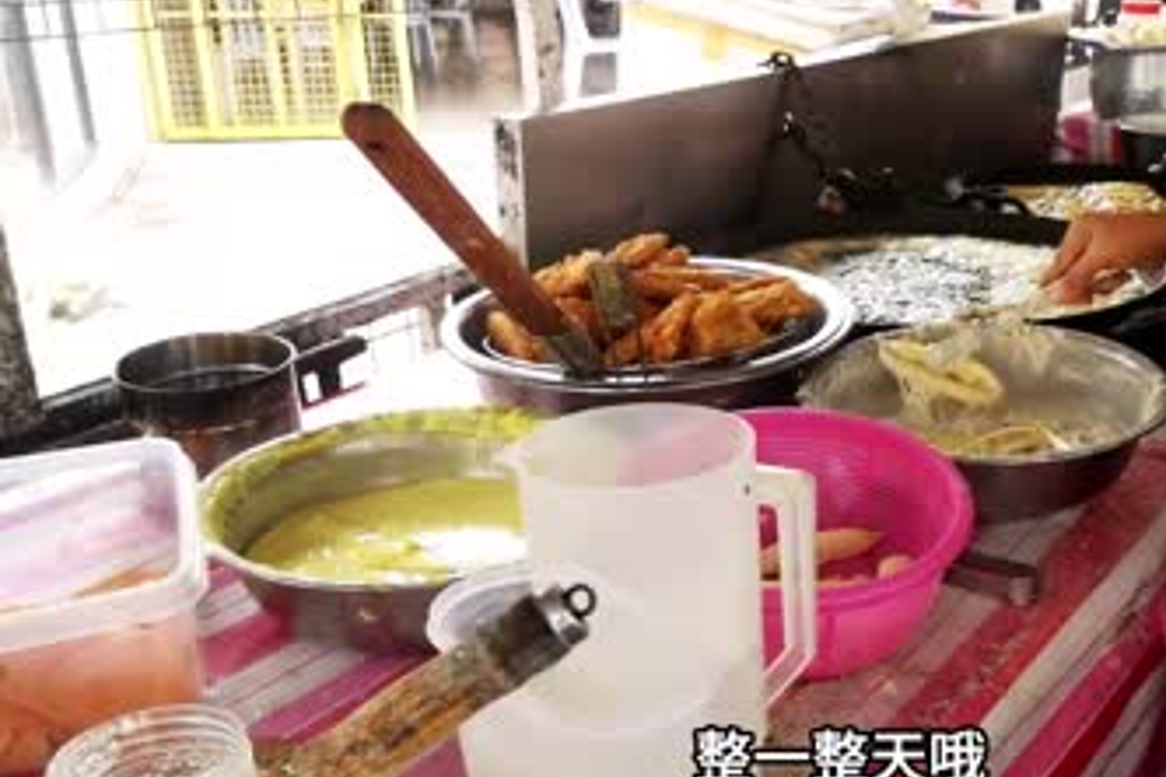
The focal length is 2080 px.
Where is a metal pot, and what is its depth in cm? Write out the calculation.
Location: (653, 383)
Edge pixels: (460, 362), (849, 334)
Size in the image = sqrt((849 - 460)**2 + (362 - 334)**2) = 390 px
Actual size ~ 35.5 cm
Distance from the camera = focal length * actual size / size in the image = 2080 * 35.5 / 390 = 189.3 cm
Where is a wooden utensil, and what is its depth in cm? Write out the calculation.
Location: (463, 232)
Edge pixels: (348, 106), (593, 369)
Size in the image = sqrt((593 - 348)**2 + (369 - 106)**2) = 359 px
Actual size ~ 29.9 cm
Distance from the camera = focal length * actual size / size in the image = 2080 * 29.9 / 359 = 173.2 cm
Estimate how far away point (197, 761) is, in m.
1.387
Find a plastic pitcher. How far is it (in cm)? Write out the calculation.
Location: (677, 533)
Edge pixels: (551, 421), (810, 659)
Size in the image = sqrt((810 - 551)**2 + (659 - 421)**2) = 352 px
Actual size ~ 23.2 cm
Distance from the camera = focal length * actual size / size in the image = 2080 * 23.2 / 352 = 137.1 cm
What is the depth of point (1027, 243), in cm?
249.7
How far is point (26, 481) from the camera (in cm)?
159.4
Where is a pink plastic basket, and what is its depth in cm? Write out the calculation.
Location: (880, 505)
Edge pixels: (856, 418), (884, 659)
Size in the image = sqrt((884 - 856)**2 + (659 - 418)**2) = 243 px
Actual size ~ 20.3 cm
Distance from the camera = focal length * actual size / size in the image = 2080 * 20.3 / 243 = 173.8 cm
